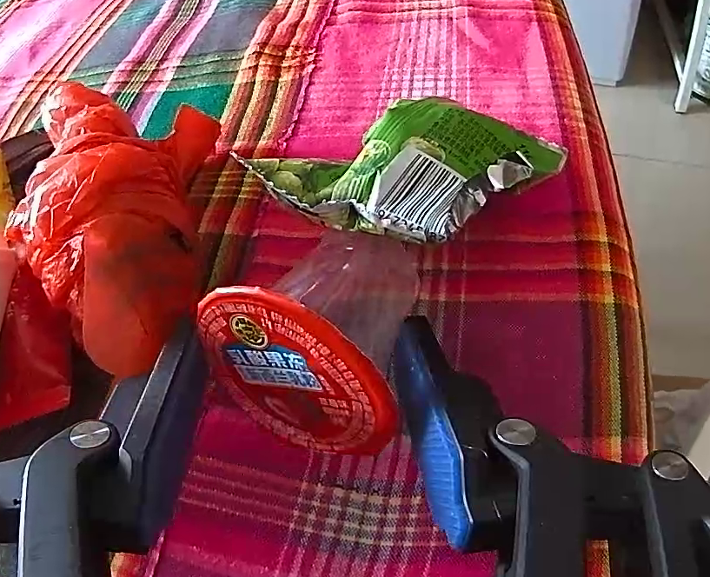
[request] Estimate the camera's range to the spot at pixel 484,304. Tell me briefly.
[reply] Measured from the camera, the spot at pixel 484,304 is 14.1 cm away.
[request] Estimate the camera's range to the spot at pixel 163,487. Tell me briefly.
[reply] Measured from the camera, the spot at pixel 163,487 is 8.0 cm away.
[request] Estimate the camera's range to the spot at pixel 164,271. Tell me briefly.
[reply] Measured from the camera, the spot at pixel 164,271 is 12.0 cm away.
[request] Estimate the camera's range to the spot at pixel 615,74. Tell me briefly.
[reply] Measured from the camera, the spot at pixel 615,74 is 85.3 cm away.
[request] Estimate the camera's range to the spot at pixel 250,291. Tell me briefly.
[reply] Measured from the camera, the spot at pixel 250,291 is 9.6 cm away.
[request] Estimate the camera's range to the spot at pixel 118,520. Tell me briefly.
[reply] Measured from the camera, the spot at pixel 118,520 is 6.7 cm away.
